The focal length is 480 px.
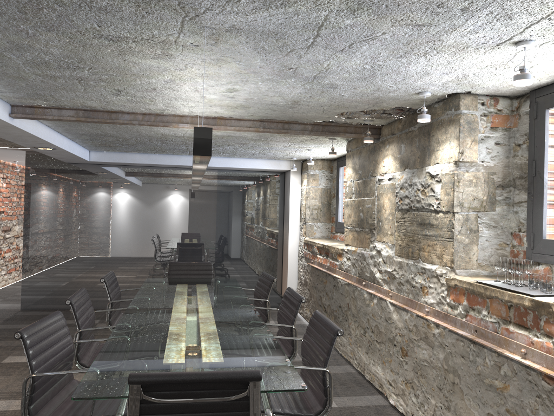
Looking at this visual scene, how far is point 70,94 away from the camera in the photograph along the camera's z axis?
10.3ft

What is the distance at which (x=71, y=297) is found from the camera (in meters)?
3.06

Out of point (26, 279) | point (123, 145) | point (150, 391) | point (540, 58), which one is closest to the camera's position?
point (150, 391)

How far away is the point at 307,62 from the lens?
2.33 metres

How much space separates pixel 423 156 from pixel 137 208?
4625mm

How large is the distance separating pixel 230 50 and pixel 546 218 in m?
1.90

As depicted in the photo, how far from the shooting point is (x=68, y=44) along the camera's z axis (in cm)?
218

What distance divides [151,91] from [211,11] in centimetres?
135

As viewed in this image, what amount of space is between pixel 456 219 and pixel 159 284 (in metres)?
2.80

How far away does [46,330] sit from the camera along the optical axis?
243 cm

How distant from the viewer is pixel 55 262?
657 cm

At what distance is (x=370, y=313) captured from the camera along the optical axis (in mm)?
4052

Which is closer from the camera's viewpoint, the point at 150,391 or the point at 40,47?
the point at 150,391

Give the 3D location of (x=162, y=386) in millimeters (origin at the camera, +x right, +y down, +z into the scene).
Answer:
(-417, 647, 1740)

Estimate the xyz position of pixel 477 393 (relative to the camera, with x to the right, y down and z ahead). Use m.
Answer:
(1.07, 0.99, 2.56)

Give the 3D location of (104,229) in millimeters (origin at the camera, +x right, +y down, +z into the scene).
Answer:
(-2410, 298, 6690)

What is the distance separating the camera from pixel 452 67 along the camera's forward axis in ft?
7.72

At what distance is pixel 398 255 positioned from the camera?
3556 millimetres

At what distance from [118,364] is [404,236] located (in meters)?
2.15

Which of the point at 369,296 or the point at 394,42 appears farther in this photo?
the point at 369,296

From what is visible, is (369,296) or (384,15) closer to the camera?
(384,15)

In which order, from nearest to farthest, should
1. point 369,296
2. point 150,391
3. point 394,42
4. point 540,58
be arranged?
1. point 150,391
2. point 394,42
3. point 540,58
4. point 369,296

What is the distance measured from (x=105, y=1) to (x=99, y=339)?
1838 millimetres
